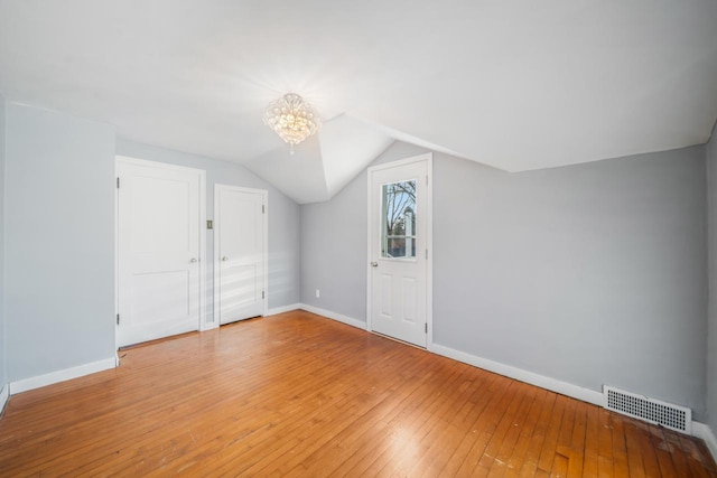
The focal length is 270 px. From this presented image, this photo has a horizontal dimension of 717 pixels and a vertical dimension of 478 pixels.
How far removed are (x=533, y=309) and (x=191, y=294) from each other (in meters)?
4.01

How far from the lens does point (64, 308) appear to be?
8.00 feet

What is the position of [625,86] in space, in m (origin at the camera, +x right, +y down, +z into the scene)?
(1.39, -0.79, 1.41)

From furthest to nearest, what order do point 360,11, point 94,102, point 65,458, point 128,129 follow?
point 128,129 → point 94,102 → point 65,458 → point 360,11

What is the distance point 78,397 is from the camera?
2.18 meters

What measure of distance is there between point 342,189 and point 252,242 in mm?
1633

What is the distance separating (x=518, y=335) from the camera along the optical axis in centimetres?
252

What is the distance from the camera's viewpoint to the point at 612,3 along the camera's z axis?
1.04 metres

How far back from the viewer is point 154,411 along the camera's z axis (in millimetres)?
2020

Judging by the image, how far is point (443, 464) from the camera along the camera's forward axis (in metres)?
1.56

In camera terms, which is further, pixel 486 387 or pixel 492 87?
pixel 486 387

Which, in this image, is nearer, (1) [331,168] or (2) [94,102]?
(2) [94,102]

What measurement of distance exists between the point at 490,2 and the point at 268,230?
3.97 metres

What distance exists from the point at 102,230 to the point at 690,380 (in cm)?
491

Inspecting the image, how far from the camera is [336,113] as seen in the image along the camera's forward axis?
94.0 inches

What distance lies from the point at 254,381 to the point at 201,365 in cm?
71

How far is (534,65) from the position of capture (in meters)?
1.38

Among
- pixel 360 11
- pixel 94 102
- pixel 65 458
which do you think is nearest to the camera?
pixel 360 11

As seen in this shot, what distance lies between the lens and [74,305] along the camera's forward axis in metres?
2.49

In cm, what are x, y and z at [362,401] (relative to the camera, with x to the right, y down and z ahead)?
(3, 130, 216)

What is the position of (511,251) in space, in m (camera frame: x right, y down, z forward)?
(1.46, 0.12, 2.58)

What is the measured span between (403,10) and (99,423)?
10.3ft

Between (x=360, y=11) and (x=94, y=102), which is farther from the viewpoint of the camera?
(x=94, y=102)
